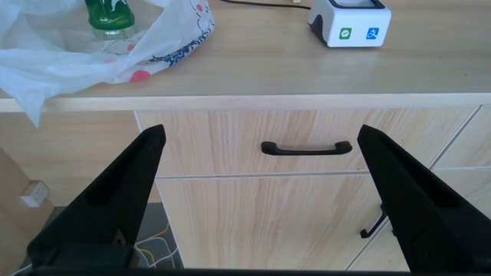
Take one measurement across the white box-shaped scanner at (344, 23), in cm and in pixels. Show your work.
Actual size ~ 12.8 cm
Edges: (309, 23), (389, 23)
Size in pixels = 389 - 309 = 80 px
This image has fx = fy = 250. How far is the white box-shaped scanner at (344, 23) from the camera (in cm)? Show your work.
Distance = focal length * actual size / size in pixels = 250 * 12.8 / 80 = 40.0 cm
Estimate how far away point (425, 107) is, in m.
0.336
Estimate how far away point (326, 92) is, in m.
0.314
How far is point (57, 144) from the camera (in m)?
0.961
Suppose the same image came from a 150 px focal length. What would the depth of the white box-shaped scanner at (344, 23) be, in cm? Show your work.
Distance = focal length * actual size / size in pixels = 150 * 12.8 / 80 = 24.0 cm
